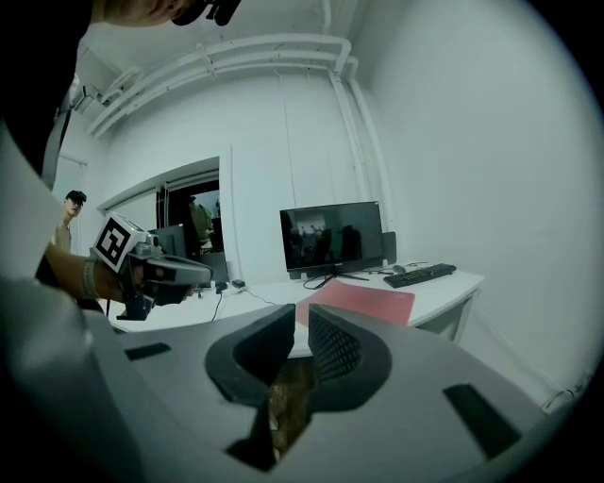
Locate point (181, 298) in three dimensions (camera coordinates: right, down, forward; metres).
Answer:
(-0.200, 0.101, 0.185)

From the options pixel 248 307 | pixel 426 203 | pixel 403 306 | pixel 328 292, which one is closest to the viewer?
pixel 403 306

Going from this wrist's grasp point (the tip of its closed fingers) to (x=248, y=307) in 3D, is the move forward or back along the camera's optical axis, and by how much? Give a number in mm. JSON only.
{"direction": "forward", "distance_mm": 518}

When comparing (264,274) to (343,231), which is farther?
(264,274)

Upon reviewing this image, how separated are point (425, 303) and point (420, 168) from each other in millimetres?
885

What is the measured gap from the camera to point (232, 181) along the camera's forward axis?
3.231ft

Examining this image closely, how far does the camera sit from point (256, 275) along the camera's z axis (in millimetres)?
1015

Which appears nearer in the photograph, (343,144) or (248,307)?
(248,307)

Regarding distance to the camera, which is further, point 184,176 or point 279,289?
point 184,176

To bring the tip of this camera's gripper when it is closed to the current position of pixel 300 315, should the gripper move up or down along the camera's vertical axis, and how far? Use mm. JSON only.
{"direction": "down", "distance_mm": 255}

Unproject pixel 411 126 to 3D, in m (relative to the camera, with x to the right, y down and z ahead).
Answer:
(0.781, -0.802, 0.721)

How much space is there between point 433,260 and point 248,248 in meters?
1.33

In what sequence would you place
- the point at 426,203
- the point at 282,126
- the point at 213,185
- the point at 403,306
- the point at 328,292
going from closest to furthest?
1. the point at 403,306
2. the point at 328,292
3. the point at 426,203
4. the point at 282,126
5. the point at 213,185

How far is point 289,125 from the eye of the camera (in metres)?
1.01

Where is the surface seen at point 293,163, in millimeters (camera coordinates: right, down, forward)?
(-65, -573, 1026)

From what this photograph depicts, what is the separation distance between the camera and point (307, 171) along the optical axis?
3.400ft

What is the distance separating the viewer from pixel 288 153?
1.02 meters

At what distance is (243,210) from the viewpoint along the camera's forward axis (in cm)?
99.7

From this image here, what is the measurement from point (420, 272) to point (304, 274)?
2.319 ft

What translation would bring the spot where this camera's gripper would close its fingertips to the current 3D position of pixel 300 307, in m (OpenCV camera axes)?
(-0.001, 0.251, 0.487)

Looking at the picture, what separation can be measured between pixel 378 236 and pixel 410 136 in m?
0.80

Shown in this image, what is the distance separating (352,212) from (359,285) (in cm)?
42.3

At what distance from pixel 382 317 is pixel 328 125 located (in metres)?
1.40

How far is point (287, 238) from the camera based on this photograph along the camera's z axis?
81.9cm

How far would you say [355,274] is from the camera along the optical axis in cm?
89.8

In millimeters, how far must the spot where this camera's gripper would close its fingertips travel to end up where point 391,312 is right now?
515

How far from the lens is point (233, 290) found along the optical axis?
2.656 ft
